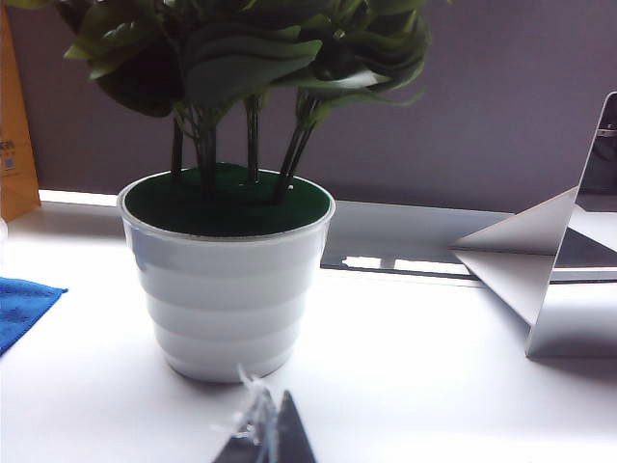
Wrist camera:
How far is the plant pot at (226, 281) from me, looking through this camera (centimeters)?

28.5

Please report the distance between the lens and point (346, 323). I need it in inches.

16.6

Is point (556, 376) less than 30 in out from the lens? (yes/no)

Yes.

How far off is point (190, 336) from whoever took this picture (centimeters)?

31.4

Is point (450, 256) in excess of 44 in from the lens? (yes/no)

No.

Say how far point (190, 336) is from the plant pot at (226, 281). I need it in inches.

2.4

